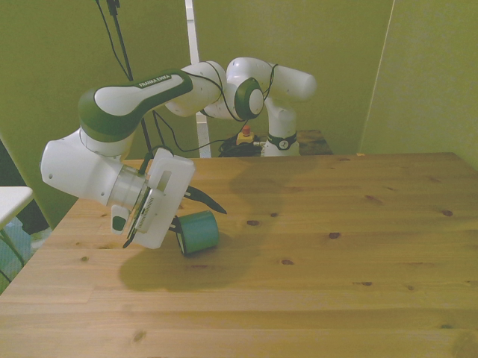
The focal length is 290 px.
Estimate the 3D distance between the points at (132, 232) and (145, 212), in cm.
4.8
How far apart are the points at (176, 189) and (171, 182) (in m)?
0.017
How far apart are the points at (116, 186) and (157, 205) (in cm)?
8.7
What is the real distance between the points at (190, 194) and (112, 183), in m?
0.147
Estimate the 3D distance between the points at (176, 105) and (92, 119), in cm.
22.7
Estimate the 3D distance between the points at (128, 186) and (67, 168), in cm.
10.1
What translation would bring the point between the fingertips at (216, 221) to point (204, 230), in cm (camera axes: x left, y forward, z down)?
2.8, 0.1, 2.0
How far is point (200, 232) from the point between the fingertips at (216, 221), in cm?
4.2
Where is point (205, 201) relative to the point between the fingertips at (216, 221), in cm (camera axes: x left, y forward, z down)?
2.0, -3.3, -4.5
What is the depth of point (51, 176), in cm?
49.7
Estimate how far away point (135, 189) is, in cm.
53.5
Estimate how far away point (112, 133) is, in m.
0.493
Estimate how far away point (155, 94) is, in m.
0.562
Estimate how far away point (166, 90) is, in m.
0.587
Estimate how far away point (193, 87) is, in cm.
68.9
